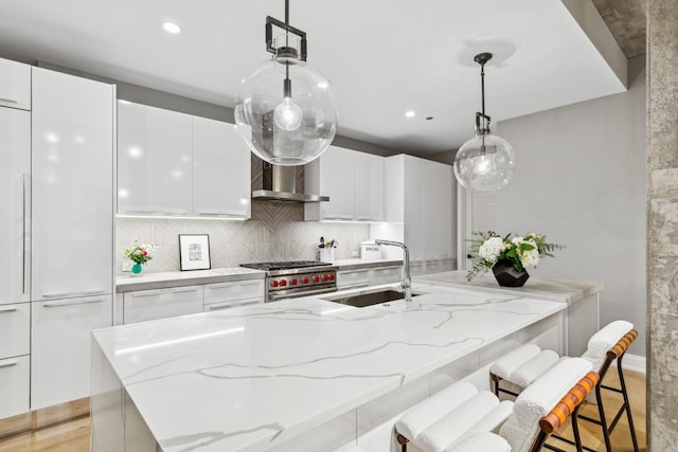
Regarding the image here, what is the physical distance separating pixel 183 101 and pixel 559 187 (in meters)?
3.83

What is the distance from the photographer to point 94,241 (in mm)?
2486

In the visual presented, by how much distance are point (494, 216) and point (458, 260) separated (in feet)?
2.99

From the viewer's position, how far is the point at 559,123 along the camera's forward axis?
3.83 metres

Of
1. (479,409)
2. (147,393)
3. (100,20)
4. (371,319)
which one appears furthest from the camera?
(100,20)

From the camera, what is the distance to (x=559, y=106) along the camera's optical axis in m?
3.74

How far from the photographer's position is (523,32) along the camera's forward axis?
2.26 metres

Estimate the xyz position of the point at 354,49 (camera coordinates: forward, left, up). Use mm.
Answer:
(2477, -103, 1188)

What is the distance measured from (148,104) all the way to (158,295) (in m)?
1.65

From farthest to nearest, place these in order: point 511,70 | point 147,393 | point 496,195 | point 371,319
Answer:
point 496,195 > point 511,70 > point 371,319 > point 147,393

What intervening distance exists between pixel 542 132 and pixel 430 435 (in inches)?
149

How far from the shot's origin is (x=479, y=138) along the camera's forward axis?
7.85 feet

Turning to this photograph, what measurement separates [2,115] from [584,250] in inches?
187

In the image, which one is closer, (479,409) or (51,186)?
(479,409)

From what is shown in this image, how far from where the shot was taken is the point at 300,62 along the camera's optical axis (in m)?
1.28

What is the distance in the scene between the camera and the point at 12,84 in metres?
2.22

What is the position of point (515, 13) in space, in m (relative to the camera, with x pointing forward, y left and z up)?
(2.07, -0.99, 1.20)

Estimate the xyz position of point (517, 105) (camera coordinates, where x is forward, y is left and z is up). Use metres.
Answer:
(3.65, -1.77, 1.20)

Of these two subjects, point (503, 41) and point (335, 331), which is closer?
point (335, 331)

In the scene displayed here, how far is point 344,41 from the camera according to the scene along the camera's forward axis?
2.38 meters

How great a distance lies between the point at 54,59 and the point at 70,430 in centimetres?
250

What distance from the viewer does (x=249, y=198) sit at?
3.53 meters

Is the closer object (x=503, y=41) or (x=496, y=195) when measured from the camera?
(x=503, y=41)
